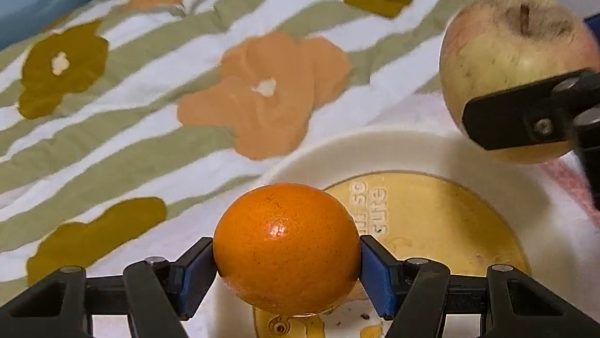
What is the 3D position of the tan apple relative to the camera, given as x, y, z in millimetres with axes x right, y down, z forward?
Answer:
(75, -40, 112)
